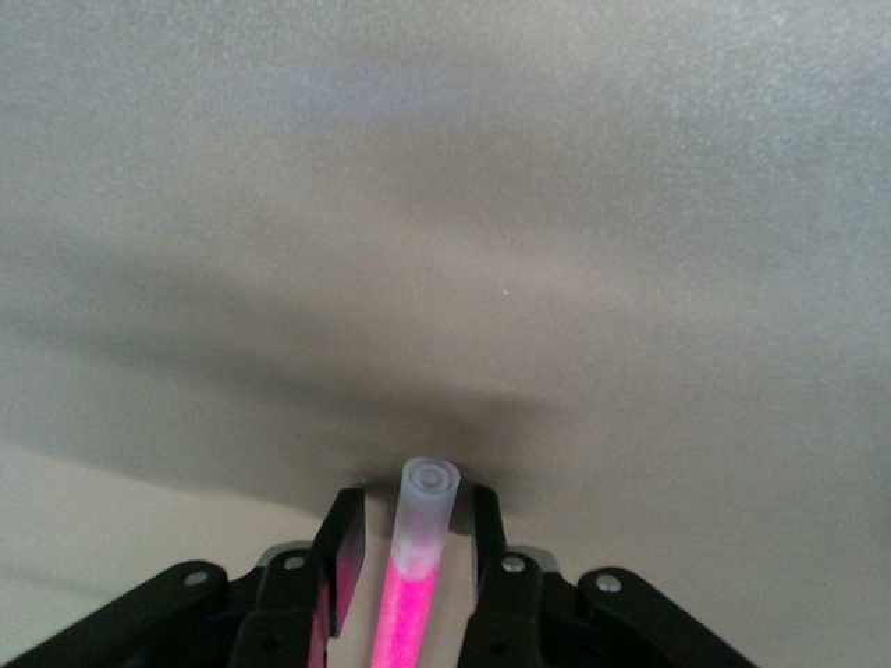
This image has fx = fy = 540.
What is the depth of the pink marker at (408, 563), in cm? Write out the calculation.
True size ≈ 1.4 cm
Edge pixels: (389, 561), (437, 568)
Size in the image = √((437 − 389)² + (568 − 561)²) = 49 px
Distance = focal length × true size ÷ size in the image = 540 × 1.4 ÷ 49 = 15.4 cm
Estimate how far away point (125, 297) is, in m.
0.132
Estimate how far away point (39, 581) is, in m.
0.193
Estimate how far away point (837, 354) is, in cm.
12.2
